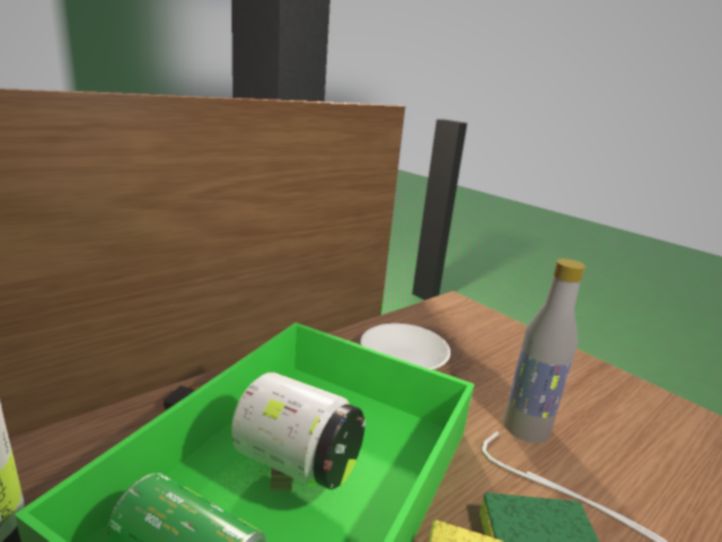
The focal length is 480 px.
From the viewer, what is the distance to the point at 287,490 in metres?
0.496

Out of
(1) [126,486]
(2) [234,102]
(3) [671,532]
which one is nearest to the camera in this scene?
(1) [126,486]

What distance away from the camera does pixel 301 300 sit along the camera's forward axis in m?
1.040

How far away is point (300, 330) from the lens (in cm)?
67.3

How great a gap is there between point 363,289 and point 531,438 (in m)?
0.619

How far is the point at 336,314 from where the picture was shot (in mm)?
1128

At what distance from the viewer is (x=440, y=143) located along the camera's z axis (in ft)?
7.726

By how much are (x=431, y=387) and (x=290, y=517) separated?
228 millimetres

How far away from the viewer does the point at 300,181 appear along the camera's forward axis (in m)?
0.932

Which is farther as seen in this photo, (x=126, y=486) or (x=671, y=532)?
(x=671, y=532)

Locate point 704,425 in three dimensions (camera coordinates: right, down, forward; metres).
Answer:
(0.476, 0.214, 0.671)

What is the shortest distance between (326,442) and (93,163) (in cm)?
53.5

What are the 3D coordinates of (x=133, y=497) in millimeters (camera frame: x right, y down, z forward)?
(-190, 189, 396)

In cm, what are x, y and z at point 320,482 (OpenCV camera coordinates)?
(-3.7, 19.5, 44.0)

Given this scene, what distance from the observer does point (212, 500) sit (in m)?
0.476

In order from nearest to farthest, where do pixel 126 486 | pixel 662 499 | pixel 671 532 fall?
1. pixel 126 486
2. pixel 671 532
3. pixel 662 499

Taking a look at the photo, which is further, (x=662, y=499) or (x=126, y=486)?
(x=662, y=499)

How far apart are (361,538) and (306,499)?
6.9cm

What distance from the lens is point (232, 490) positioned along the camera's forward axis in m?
0.490

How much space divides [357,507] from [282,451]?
4.24 inches

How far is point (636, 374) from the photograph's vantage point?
2.123 meters

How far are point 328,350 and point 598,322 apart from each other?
7.652 feet
